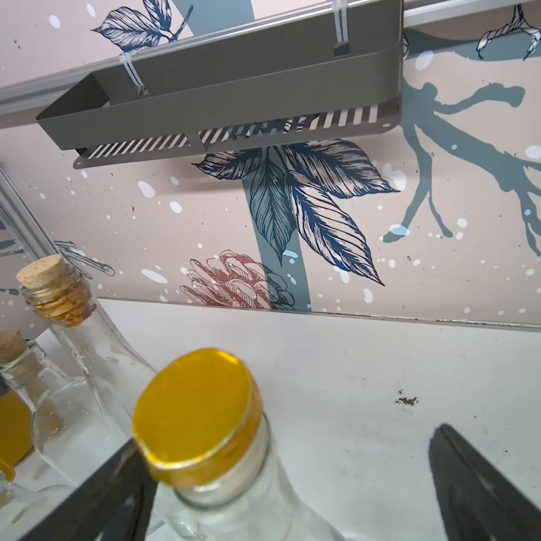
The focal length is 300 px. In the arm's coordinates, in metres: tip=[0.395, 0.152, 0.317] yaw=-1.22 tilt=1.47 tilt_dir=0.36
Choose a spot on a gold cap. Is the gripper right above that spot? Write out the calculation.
Gold cap: at (196, 412)
Where the gripper would land: below the picture
Gap right in the picture ≈ -0.019 m
Gap up in the picture ≈ -0.011 m (as if seen from straight overhead; perspective puts the point's pixel above the landing spot)
Picture right, in the arm's axes = (cos(yaw), sin(yaw)) = (cos(-1.22), sin(-1.22)) = (0.344, -0.939)
Picture up, in the arm's axes = (-sin(yaw), cos(yaw)) = (0.939, 0.344)
Move = gap right × picture right + gap up × picture up = -0.019 × (0.344, -0.939) + (-0.011) × (0.939, 0.344) = (-0.017, 0.014) m
Goal = tip + move = (0.395, 0.152) + (-0.017, 0.014) = (0.378, 0.166) m
Distance to move = √((-0.017)² + 0.014²) = 0.022 m
Lined up (within 0.02 m)? 0.022 ≥ 0.02, so no
